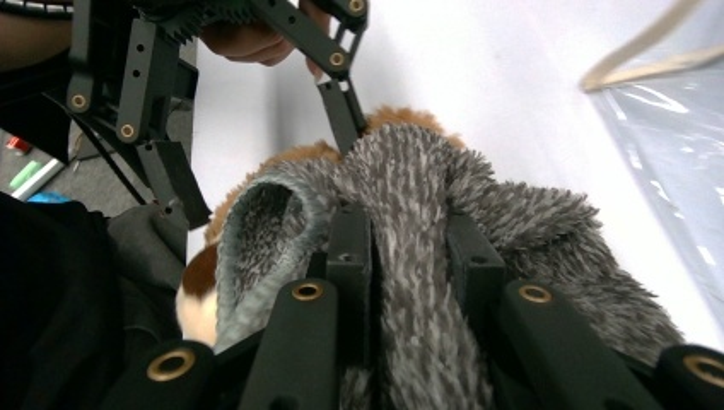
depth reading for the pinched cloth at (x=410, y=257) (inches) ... 3
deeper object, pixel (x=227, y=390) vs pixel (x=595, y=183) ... pixel (x=595, y=183)
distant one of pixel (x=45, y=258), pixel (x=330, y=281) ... pixel (x=45, y=258)
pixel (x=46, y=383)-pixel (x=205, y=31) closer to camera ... pixel (x=205, y=31)
